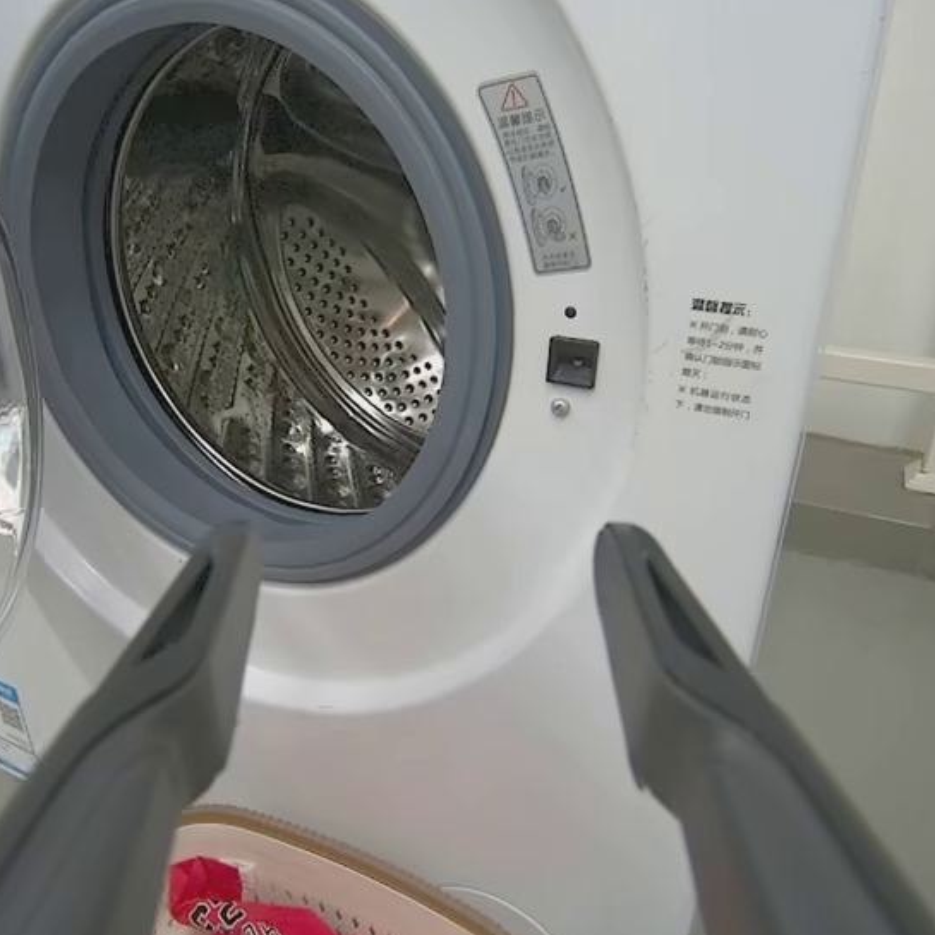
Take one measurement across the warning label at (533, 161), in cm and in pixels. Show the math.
Actual size: about 8.2 cm
Opposite edges: (508, 80), (568, 270)
Size in pixels = sqrt((568 - 508)^2 + (270 - 80)^2) = 199 px
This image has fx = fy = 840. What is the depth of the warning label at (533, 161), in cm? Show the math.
Distance = focal length * actual size / size in pixels = 840 * 8.2 / 199 = 34.6 cm
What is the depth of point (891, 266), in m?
1.055
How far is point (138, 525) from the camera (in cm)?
55.3
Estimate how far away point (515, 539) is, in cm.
41.6
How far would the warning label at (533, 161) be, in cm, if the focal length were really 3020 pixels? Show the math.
Distance = focal length * actual size / size in pixels = 3020 * 8.2 / 199 = 124.4 cm
